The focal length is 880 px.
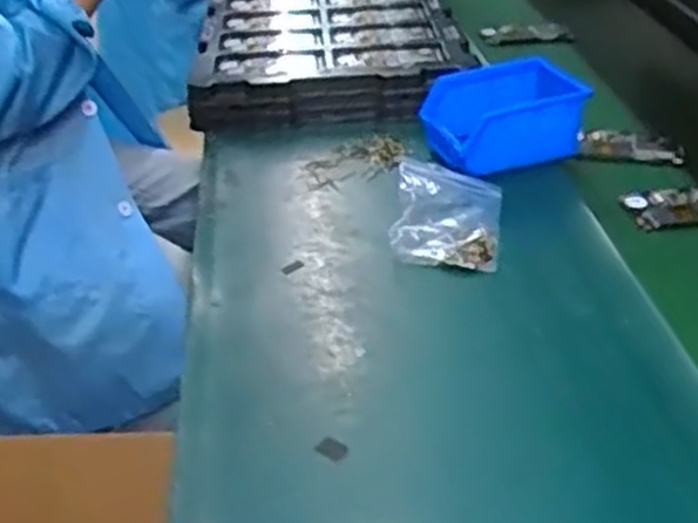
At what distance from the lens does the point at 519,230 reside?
2.584 ft

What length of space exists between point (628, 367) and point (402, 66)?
1.712 ft

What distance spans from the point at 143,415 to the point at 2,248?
0.291 metres

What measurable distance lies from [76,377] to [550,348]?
72.7 cm

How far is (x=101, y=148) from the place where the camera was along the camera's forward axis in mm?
1125

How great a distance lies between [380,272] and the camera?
0.735 meters

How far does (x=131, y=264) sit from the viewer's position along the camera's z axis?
1120mm

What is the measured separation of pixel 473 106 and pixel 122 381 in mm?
578

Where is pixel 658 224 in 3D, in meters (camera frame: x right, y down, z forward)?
(0.284, -0.034, 0.812)

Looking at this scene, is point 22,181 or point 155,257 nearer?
point 22,181

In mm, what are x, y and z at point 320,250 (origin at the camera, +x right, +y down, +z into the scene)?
(-25, -10, 775)

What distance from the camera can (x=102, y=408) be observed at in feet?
3.855

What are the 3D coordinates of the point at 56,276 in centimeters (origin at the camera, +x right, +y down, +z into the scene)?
(-35.9, 1.8, 107.7)

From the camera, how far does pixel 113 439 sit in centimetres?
112.4

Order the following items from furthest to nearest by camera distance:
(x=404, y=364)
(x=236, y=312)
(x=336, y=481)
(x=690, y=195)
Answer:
(x=690, y=195), (x=236, y=312), (x=404, y=364), (x=336, y=481)

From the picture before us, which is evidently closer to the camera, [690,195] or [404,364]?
[404,364]

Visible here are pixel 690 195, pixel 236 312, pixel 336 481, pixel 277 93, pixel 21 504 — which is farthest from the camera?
pixel 21 504

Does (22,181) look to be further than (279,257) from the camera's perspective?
Yes

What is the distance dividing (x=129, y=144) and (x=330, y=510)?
0.920 meters

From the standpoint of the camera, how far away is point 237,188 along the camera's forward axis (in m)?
0.881

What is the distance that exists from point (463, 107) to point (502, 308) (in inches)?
12.38

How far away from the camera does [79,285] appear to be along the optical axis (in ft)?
3.583

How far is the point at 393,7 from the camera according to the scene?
1.229 m
